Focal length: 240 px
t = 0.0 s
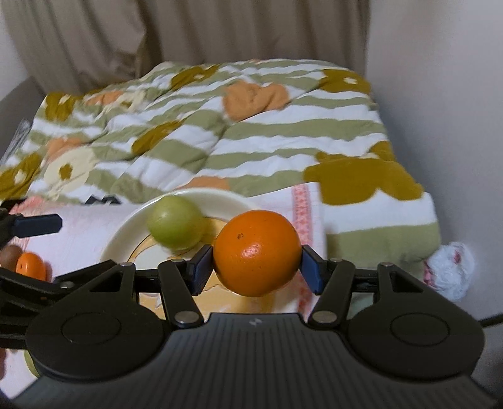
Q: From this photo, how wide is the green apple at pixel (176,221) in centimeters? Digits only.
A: 5.5
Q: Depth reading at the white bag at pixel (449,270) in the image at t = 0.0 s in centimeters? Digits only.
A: 39.2
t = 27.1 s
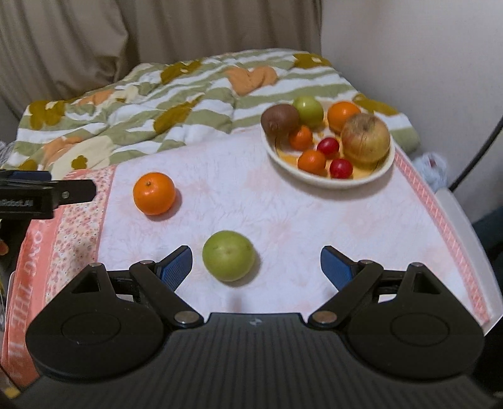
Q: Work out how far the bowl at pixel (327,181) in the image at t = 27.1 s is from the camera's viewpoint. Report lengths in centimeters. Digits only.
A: 26.4
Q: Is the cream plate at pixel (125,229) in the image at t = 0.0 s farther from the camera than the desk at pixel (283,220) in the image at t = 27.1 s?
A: No
